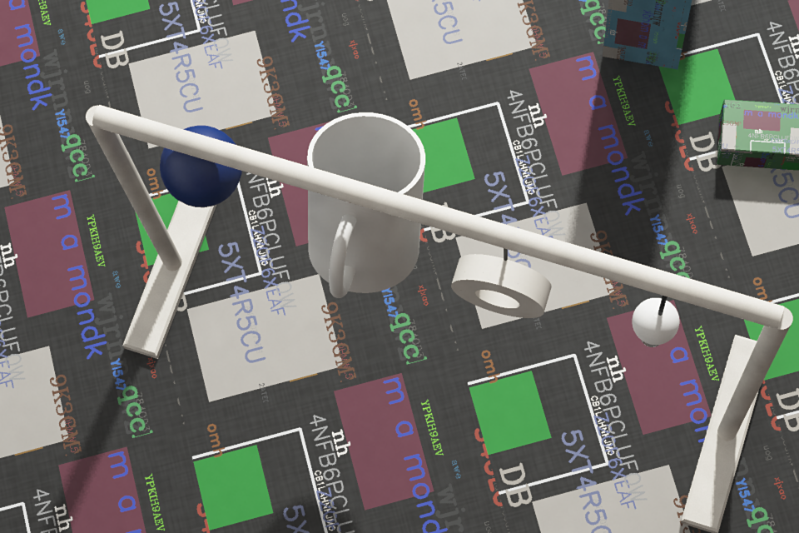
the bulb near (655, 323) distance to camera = 1.31 m
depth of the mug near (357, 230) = 1.33 m
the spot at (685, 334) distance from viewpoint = 1.58 m
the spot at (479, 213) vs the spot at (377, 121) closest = the spot at (377, 121)
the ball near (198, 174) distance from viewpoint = 1.30 m
